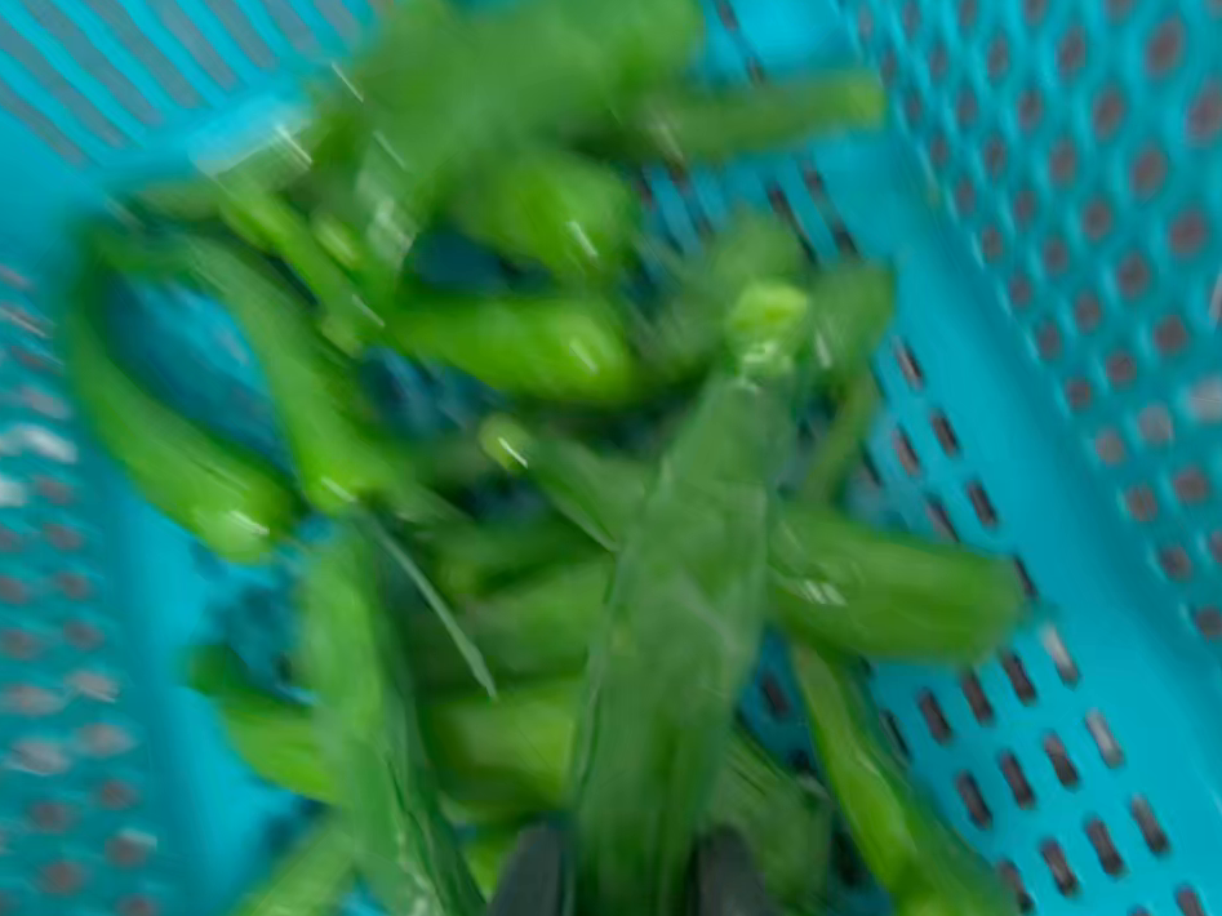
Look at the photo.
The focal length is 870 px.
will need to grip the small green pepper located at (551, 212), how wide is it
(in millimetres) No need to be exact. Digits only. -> 24
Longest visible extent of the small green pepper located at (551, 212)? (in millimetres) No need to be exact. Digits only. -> 38
